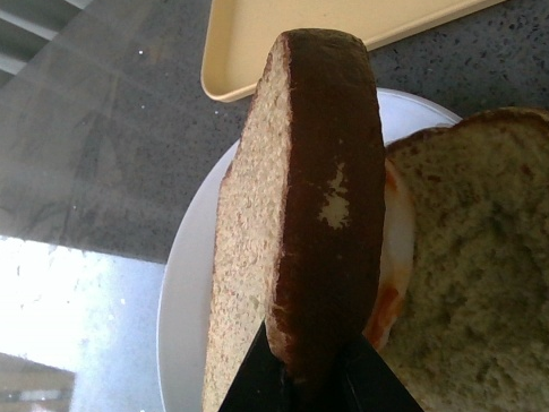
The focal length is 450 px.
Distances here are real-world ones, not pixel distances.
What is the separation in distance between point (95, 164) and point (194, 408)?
31.4cm

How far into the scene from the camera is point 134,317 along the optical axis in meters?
0.34

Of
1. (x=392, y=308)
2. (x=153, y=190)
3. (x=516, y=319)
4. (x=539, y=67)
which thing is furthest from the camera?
(x=153, y=190)

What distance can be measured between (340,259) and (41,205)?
0.56m

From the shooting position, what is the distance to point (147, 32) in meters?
0.46

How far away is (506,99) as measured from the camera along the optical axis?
0.18 m

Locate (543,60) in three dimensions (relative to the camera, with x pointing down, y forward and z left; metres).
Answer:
(-0.057, 0.178, -0.106)

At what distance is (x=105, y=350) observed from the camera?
36.2cm

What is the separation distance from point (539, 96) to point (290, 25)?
0.17m

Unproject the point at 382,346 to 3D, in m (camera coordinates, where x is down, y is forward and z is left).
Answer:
(0.044, 0.140, -0.034)

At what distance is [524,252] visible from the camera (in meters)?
0.12

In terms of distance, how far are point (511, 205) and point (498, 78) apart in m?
0.09

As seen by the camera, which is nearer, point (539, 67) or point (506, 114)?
point (506, 114)

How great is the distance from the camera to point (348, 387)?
7.1 cm

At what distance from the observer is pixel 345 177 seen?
0.08 meters

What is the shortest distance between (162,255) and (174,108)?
127 mm

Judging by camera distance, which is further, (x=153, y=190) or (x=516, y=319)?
(x=153, y=190)

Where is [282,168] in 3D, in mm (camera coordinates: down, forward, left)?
(-7, 80, -1)

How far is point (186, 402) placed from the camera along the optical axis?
0.23 metres

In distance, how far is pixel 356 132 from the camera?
0.263 feet

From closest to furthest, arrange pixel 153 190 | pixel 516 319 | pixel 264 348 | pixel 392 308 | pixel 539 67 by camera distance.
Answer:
pixel 264 348 < pixel 516 319 < pixel 392 308 < pixel 539 67 < pixel 153 190

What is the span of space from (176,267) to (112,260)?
0.507 ft

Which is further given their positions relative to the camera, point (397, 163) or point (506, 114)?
point (397, 163)
